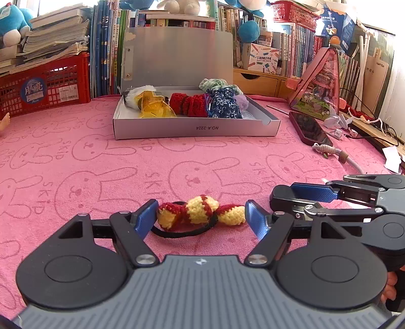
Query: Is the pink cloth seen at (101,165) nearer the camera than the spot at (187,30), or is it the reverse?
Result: pink cloth seen at (101,165)
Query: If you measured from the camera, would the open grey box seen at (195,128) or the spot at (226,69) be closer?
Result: open grey box seen at (195,128)
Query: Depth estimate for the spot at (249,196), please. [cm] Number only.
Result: 21.0
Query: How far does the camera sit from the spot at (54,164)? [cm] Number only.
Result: 21.1
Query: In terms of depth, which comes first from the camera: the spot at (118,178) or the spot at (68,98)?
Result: spot at (118,178)
